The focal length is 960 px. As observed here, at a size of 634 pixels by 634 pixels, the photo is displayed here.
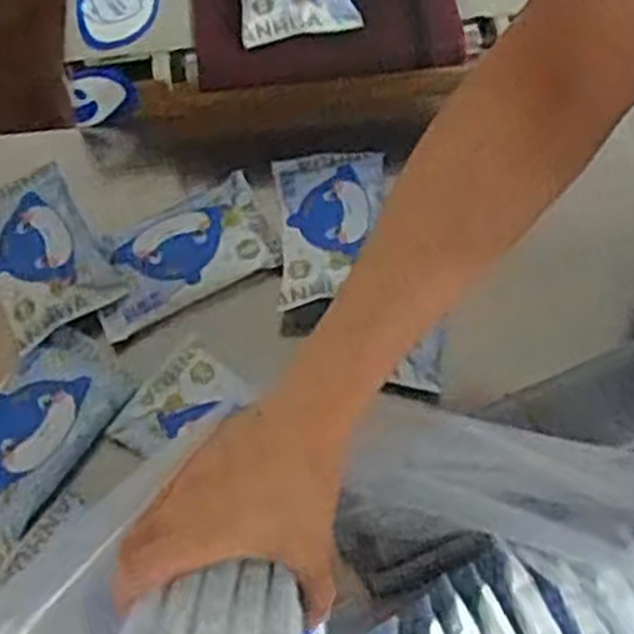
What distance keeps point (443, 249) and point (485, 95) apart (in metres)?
0.075

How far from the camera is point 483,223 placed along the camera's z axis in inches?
17.83

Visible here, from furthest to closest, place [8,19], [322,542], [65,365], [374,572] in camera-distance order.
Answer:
[8,19], [65,365], [374,572], [322,542]

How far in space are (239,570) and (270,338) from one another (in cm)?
23.9

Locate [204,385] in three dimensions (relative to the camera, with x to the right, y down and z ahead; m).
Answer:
(-0.075, 0.045, 0.647)

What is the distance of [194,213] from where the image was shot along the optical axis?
0.706m

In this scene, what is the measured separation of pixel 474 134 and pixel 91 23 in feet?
1.302

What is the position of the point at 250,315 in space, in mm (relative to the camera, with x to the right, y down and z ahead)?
(-48, -2, 696)

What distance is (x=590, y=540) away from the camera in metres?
0.526

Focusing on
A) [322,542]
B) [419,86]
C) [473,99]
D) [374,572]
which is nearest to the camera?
[473,99]

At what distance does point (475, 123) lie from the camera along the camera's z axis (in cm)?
43.6

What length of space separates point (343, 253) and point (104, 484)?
0.221m

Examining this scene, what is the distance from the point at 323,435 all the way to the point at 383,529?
0.361 ft

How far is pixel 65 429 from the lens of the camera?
0.637 m

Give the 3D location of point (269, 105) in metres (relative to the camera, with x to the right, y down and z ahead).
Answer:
(-0.038, -0.169, 0.752)

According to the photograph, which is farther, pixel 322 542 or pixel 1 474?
pixel 1 474

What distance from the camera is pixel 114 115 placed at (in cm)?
76.8

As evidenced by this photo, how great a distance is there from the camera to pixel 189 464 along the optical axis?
49.4 cm

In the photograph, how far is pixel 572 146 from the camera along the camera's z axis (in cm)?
44.4

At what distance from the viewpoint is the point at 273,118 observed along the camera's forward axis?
0.767 metres

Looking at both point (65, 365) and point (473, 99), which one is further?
point (65, 365)

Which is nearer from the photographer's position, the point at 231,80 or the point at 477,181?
the point at 477,181

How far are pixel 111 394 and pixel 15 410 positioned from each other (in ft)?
0.208
